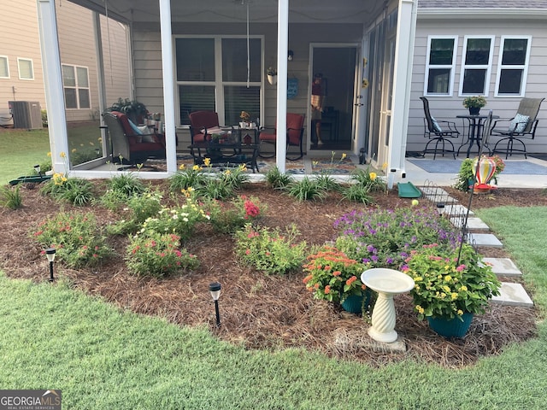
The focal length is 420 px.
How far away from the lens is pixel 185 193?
4.30 m

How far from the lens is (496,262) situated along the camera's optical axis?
3.56 metres

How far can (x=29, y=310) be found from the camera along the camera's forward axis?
279 centimetres

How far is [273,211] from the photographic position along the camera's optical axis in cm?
470

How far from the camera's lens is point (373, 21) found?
7184 millimetres

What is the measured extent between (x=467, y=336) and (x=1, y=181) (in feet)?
21.8

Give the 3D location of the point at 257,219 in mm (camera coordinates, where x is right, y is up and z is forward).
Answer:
(-164, -155, 4344)

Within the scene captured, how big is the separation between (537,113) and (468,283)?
716 centimetres

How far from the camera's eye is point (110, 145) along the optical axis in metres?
7.02

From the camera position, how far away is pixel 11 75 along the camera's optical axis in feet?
45.0

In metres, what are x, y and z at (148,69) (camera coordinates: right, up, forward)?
(-2.51, 2.72, 8.43)

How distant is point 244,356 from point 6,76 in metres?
14.9

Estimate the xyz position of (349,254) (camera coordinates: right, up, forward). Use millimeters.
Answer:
(551, -354, 3023)

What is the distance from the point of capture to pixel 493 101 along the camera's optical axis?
8.94m

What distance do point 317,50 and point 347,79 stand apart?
132 cm

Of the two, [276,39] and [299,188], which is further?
[276,39]

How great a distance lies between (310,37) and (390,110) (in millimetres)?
3175

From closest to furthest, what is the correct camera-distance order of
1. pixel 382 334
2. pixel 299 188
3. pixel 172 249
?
pixel 382 334
pixel 172 249
pixel 299 188

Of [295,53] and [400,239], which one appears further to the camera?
[295,53]

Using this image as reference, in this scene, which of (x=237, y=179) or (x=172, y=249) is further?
(x=237, y=179)

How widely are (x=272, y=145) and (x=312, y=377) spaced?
6356 mm

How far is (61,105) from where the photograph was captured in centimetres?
577

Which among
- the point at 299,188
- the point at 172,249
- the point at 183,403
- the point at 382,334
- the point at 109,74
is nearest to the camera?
the point at 183,403
